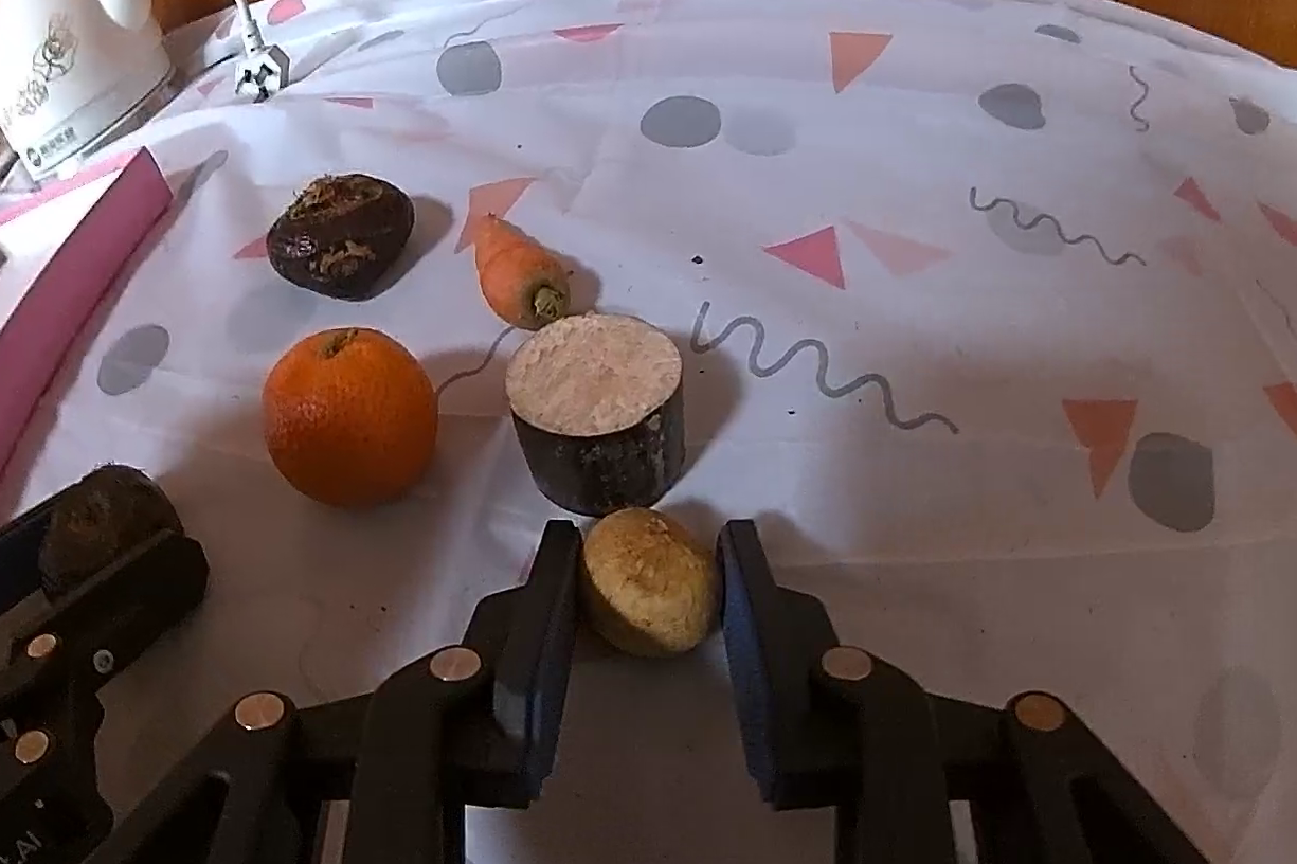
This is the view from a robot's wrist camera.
1. how far between the cut stump seen at column 598, row 408 and the small tan potato seen at column 651, row 583
Give it in inches. Just the number.
1.3
2. Does the small tan potato seen at column 651, row 583 measure less than 0.4 inches from side to side? Write 1 for yes and 0 for no.
0
